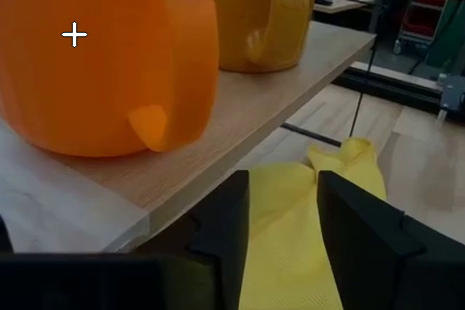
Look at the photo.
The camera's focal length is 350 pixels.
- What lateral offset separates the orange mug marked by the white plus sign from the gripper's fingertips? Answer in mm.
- 68 mm to the left
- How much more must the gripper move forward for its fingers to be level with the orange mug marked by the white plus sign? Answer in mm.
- ~15 mm
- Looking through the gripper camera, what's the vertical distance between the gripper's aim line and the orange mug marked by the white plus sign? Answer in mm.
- 46 mm up
